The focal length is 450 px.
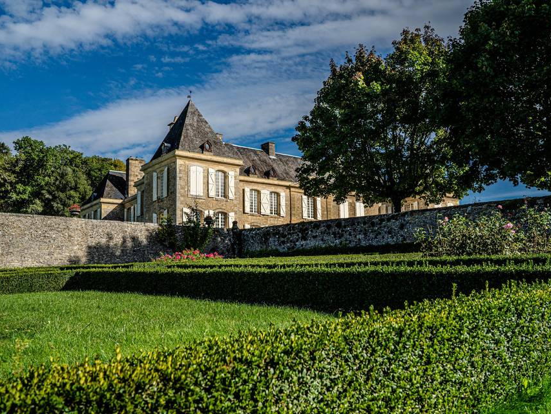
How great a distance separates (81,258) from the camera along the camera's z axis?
22238 mm

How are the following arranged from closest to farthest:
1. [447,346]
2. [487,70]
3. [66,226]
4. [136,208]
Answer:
[447,346] → [487,70] → [66,226] → [136,208]

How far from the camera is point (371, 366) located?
3005 mm

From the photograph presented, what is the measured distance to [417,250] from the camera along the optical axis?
17.8 meters

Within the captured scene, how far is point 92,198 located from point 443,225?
33.4m

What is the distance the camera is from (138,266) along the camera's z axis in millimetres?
14343

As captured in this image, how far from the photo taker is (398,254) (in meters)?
15.8

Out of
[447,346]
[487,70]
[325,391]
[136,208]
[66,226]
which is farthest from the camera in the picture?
[136,208]

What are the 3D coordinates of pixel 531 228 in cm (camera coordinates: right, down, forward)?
(759, 64, 1317)

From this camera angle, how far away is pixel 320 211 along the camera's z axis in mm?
36794

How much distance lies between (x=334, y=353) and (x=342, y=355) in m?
0.07

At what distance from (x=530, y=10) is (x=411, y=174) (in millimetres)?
9621

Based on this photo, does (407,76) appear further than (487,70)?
Yes

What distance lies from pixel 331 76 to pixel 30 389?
82.2ft

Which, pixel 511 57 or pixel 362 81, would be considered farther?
pixel 362 81

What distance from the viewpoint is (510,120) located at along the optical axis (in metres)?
15.8

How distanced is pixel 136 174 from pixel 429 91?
25.1 metres

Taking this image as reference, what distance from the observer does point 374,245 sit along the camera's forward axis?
19.9 metres

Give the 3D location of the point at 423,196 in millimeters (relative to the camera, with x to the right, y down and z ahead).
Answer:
(7912, -536, 23834)

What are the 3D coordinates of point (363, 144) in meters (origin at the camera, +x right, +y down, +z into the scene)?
(4.60, -3.24, 23.18)

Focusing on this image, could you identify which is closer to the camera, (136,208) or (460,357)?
(460,357)

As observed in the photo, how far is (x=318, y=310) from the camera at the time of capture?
8.15 m

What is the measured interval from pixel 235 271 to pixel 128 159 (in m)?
29.9
